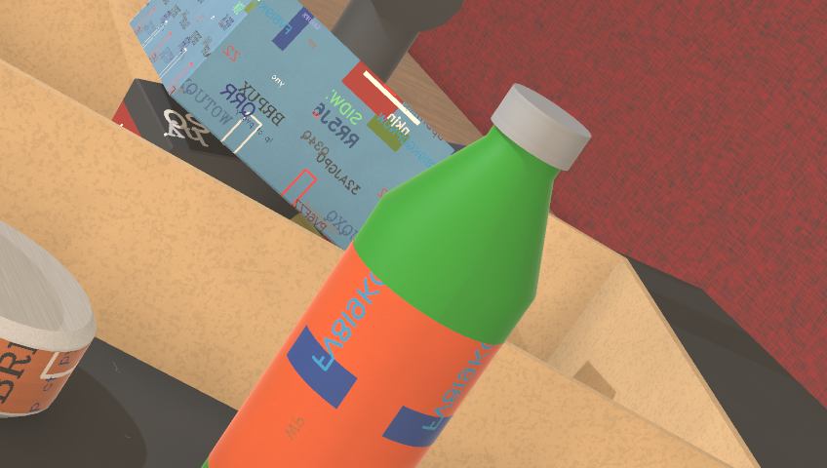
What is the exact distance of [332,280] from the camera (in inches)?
24.41

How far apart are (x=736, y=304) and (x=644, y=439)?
3.36m

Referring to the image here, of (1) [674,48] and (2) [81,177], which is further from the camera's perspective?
(1) [674,48]

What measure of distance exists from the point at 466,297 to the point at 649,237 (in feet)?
12.45

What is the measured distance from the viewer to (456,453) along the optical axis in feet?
2.48

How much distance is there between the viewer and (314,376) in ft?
2.00

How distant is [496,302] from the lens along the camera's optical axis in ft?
1.97

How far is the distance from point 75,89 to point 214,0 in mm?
177

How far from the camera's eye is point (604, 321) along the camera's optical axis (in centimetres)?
99.7

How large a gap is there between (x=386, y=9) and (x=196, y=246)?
15.62 inches

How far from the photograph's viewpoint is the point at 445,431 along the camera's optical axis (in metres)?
0.75

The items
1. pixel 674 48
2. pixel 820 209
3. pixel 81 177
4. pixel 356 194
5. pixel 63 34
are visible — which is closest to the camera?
pixel 81 177

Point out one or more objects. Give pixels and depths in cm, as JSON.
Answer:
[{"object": "box", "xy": [290, 104], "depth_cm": 73.3}]

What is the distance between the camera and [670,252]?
4.29 m

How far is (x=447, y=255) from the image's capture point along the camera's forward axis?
594 millimetres

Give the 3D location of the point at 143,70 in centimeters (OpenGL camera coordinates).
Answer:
(-13.3, 8.1, -94.4)

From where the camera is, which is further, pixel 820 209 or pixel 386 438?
pixel 820 209

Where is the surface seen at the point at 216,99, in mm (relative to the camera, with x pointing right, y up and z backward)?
(-75, 51, -727)
